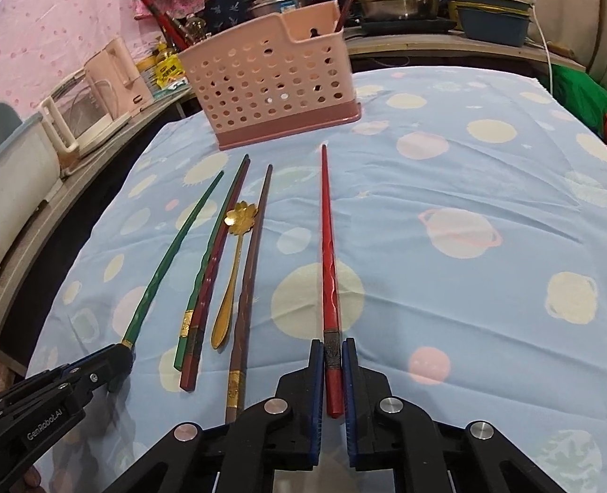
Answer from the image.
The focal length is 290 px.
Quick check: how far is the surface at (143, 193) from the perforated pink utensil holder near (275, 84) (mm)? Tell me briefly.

Roughly 229mm in a straight line.

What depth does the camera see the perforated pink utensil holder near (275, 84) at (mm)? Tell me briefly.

I'd say 284mm.

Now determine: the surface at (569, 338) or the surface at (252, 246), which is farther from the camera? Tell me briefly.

The more distant is the surface at (252, 246).

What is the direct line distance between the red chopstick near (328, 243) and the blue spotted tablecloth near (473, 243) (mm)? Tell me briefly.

About 87mm, straight-line.

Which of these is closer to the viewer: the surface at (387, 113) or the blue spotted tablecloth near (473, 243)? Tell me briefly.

The blue spotted tablecloth near (473, 243), it seems.

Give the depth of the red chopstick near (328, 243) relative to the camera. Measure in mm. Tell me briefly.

It's 173mm away.

